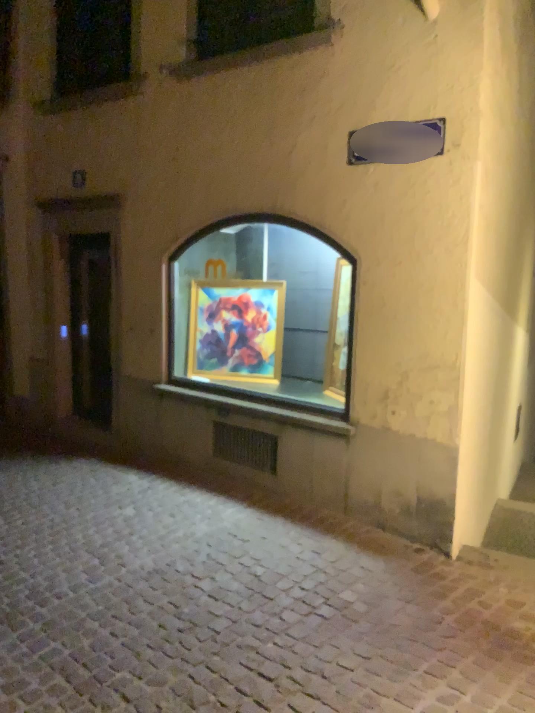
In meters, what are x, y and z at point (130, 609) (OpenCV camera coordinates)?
(-0.69, 1.33, 3.05)

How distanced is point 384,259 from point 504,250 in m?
1.29

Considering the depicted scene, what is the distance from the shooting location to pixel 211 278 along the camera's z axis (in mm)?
4910

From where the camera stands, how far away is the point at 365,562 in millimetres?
3523

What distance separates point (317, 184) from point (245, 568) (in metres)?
2.53

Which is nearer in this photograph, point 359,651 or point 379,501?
point 359,651

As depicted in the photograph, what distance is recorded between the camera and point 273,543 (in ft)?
12.3

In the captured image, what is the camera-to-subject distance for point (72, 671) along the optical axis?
2607 millimetres

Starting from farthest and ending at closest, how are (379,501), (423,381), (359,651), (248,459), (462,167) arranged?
(248,459)
(379,501)
(423,381)
(462,167)
(359,651)

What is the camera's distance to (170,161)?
497cm

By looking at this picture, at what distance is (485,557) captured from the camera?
3658 mm

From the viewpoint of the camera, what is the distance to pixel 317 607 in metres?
3.06

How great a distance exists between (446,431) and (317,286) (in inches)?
53.4

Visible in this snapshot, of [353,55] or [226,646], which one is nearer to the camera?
[226,646]

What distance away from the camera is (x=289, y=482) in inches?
177

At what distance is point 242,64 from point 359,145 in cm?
126

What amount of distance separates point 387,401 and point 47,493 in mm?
2688

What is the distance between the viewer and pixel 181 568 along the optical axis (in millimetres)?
3455

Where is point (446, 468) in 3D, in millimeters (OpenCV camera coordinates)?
(1096, 729, 3668)

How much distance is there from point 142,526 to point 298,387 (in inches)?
65.1

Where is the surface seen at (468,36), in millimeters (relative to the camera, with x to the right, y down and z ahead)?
(1133, -1756, 3373)

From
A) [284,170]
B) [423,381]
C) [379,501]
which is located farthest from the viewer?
[284,170]

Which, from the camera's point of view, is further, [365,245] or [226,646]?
[365,245]
